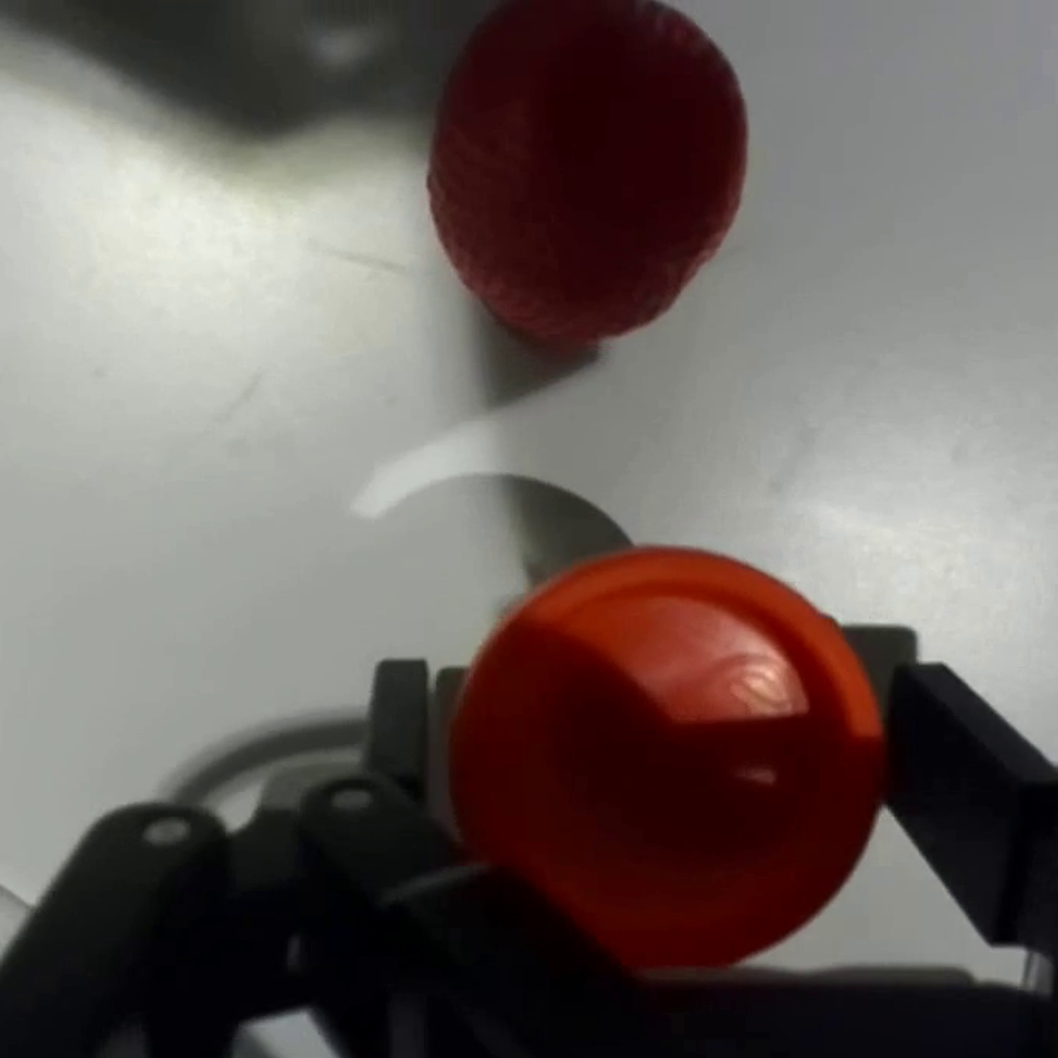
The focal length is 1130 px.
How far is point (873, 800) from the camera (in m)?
0.134
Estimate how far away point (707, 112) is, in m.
0.141
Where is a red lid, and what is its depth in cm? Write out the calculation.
Position in the image: (665, 729)
Opposite edges: (502, 625), (846, 876)
Span in pixels = sqrt((846 - 502)**2 + (876 - 625)**2) = 426 px
Physical span ~ 5.0 cm
Depth = focal length * physical span / span in pixels = 1130 * 5.0 / 426 = 13.3 cm
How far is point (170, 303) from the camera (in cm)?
18.3
